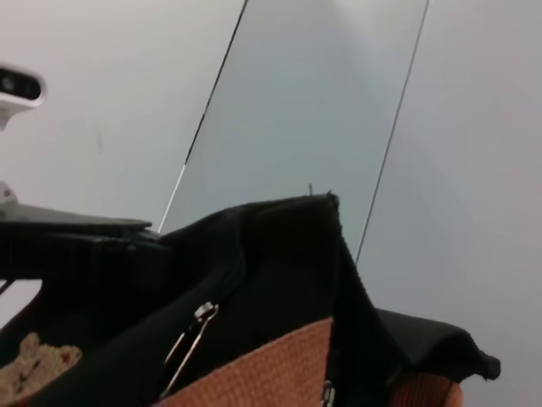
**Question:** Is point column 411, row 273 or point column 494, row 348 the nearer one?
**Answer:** point column 494, row 348

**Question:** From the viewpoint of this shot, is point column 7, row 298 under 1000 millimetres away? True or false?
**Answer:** true

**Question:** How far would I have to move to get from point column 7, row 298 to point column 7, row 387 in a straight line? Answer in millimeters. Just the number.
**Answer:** 616

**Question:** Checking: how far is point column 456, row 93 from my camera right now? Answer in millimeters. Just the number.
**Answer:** 642

